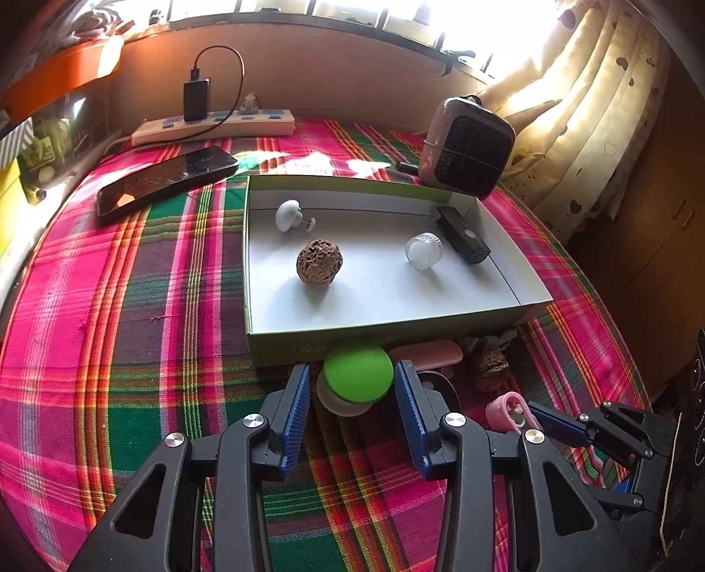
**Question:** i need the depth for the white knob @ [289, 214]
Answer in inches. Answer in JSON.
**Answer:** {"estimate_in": 7.5}

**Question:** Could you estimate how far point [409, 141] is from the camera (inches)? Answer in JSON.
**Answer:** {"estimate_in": 18.6}

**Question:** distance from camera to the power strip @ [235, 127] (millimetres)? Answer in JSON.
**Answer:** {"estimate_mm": 305}

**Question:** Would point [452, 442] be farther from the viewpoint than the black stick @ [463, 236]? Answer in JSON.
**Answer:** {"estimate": false}

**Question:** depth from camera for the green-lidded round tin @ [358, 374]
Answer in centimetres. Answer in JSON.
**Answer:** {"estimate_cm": 12.0}

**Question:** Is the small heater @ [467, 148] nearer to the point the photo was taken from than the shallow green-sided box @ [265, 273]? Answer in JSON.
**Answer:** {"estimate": false}

